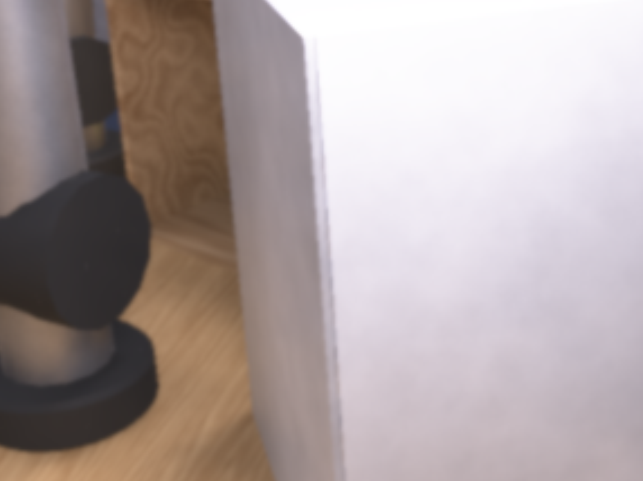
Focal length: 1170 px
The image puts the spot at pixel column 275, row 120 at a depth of 50.4 cm.
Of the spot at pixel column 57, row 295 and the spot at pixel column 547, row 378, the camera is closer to the spot at pixel column 547, row 378.
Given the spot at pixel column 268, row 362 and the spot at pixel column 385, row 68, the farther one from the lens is the spot at pixel column 268, row 362.
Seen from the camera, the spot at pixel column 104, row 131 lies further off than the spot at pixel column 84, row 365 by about 43.6 cm.
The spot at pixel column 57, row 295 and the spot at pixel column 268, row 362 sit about 13.6 cm from each other.
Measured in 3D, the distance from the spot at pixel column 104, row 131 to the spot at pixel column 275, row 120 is 70.5 cm.
